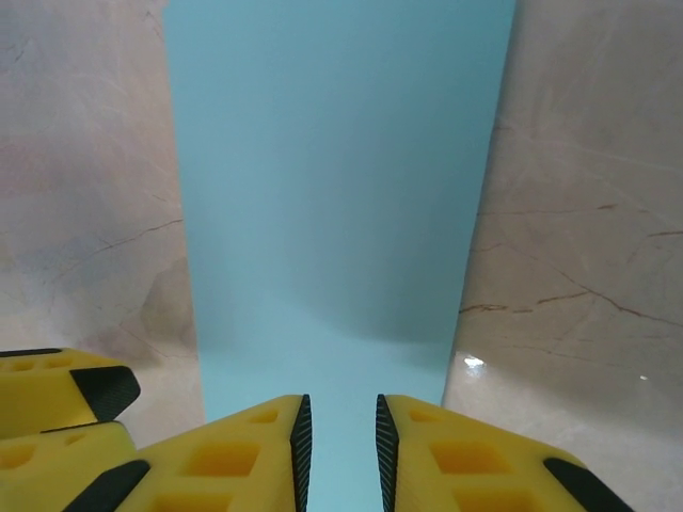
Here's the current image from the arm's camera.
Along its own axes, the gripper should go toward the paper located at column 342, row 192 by 0 millimetres to the left and 40 millimetres up.
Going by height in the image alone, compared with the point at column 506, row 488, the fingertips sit higher.
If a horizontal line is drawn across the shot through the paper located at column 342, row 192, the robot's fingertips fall below it.
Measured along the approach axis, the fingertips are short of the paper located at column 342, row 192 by 34 millimetres.
